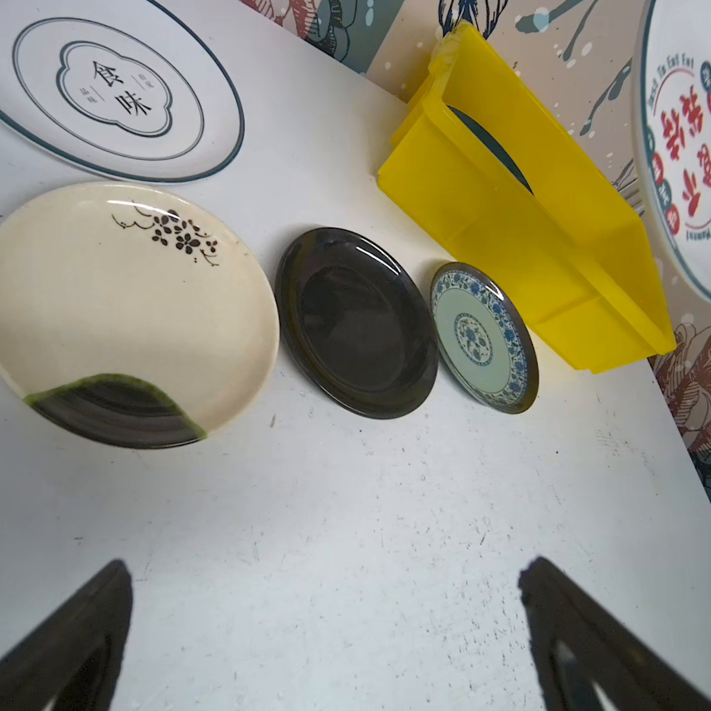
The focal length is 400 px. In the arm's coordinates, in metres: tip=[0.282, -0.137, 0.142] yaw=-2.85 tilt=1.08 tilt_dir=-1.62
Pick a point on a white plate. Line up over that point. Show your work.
White plate: at (103, 80)
Going straight down, the gripper lands at: (175, 590)
Error right in the picture ≈ -0.100 m
Error up in the picture ≈ 0.288 m
Picture right, in the arm's axes = (cos(yaw), sin(yaw)) = (cos(-2.85), sin(-2.85)) = (-0.958, -0.287)
Picture up, in the arm's axes = (-sin(yaw), cos(yaw)) = (0.287, -0.958)
Move = error right * picture right + error up * picture up = -0.100 * (-0.958, -0.287) + 0.288 * (0.287, -0.958) = (0.178, -0.247) m
Goal = tip + move = (0.282, -0.137) + (0.178, -0.247) = (0.460, -0.384) m
Distance to move = sqrt(0.178^2 + (-0.247)^2) = 0.304 m
Lined up before moving (within 0.02 m)? 0.304 >= 0.02, so no
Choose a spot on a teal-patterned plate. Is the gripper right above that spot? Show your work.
Teal-patterned plate: at (485, 338)
Going straight down, the gripper lands at: (175, 590)
Error right in the picture ≈ 0.270 m
Error up in the picture ≈ 0.208 m
Picture right, in the arm's axes = (cos(yaw), sin(yaw)) = (cos(-2.85), sin(-2.85)) = (-0.958, -0.287)
Picture up, in the arm's axes = (-sin(yaw), cos(yaw)) = (0.287, -0.958)
Move = error right * picture right + error up * picture up = 0.270 * (-0.958, -0.287) + 0.208 * (0.287, -0.958) = (-0.199, -0.277) m
Goal = tip + move = (0.282, -0.137) + (-0.199, -0.277) = (0.083, -0.414) m
Distance to move = sqrt((-0.199)^2 + (-0.277)^2) = 0.341 m
Lined up (within 0.02 m)? 0.341 >= 0.02, so no
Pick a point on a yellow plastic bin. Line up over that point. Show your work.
Yellow plastic bin: at (560, 244)
Going straight down, the gripper lands at: (175, 590)
Error right in the picture ≈ 0.280 m
Error up in the picture ≈ 0.259 m
Picture right, in the arm's axes = (cos(yaw), sin(yaw)) = (cos(-2.85), sin(-2.85)) = (-0.958, -0.287)
Picture up, in the arm's axes = (-sin(yaw), cos(yaw)) = (0.287, -0.958)
Move = error right * picture right + error up * picture up = 0.280 * (-0.958, -0.287) + 0.259 * (0.287, -0.958) = (-0.194, -0.328) m
Goal = tip + move = (0.282, -0.137) + (-0.194, -0.328) = (0.088, -0.465) m
Distance to move = sqrt((-0.194)^2 + (-0.328)^2) = 0.381 m
Lined up before moving (within 0.02 m)? 0.381 >= 0.02, so no
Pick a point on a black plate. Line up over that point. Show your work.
Black plate: at (357, 329)
Going straight down, the gripper lands at: (175, 590)
Error right in the picture ≈ 0.110 m
Error up in the picture ≈ 0.168 m
Picture right, in the arm's axes = (cos(yaw), sin(yaw)) = (cos(-2.85), sin(-2.85)) = (-0.958, -0.287)
Picture up, in the arm's axes = (-sin(yaw), cos(yaw)) = (0.287, -0.958)
Move = error right * picture right + error up * picture up = 0.110 * (-0.958, -0.287) + 0.168 * (0.287, -0.958) = (-0.057, -0.193) m
Goal = tip + move = (0.282, -0.137) + (-0.057, -0.193) = (0.225, -0.330) m
Distance to move = sqrt((-0.057)^2 + (-0.193)^2) = 0.201 m
Lined up before moving (within 0.02 m)? 0.201 >= 0.02, so no
